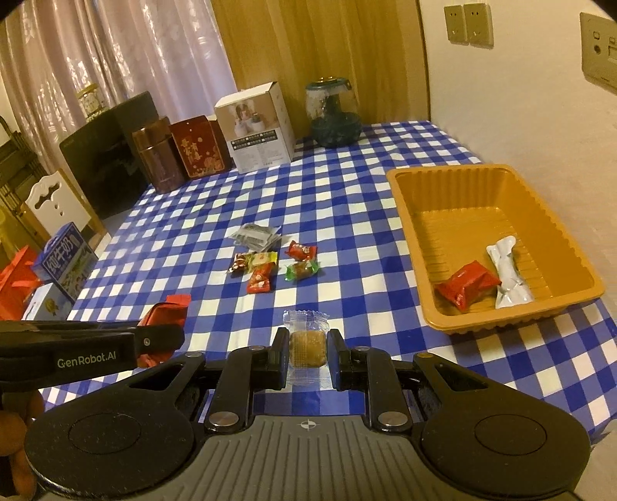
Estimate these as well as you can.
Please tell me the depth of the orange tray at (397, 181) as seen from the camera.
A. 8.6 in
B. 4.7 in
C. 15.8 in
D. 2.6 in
C

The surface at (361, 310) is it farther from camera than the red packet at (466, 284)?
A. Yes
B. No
A

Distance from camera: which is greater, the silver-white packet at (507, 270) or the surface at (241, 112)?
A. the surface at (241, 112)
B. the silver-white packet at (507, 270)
A

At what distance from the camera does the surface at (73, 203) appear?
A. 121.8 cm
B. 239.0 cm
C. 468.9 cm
A

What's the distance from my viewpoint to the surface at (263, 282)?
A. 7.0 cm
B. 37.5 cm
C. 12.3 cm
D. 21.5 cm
B

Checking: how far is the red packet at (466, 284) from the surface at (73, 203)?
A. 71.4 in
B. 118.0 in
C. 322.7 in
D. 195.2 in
A

